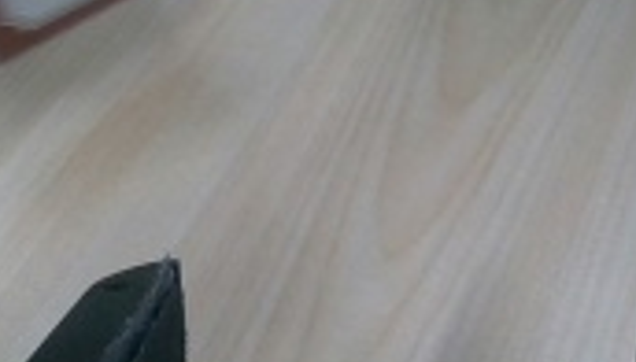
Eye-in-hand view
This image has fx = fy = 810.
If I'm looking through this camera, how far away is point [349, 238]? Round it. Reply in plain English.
The camera sees point [349, 238] at a depth of 16 cm.
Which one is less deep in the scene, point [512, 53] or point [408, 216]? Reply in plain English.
Of point [512, 53] and point [408, 216], the one in front from the camera's view is point [408, 216].
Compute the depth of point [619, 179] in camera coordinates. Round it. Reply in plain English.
The estimated depth of point [619, 179] from the camera is 18 cm.
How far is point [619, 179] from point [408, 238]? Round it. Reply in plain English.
The straight-line distance between point [619, 179] and point [408, 238] is 5 cm.
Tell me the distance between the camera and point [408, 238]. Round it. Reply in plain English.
Relative to the camera, point [408, 238] sits at a depth of 16 cm.
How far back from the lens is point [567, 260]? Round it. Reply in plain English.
The image puts point [567, 260] at a depth of 16 cm.
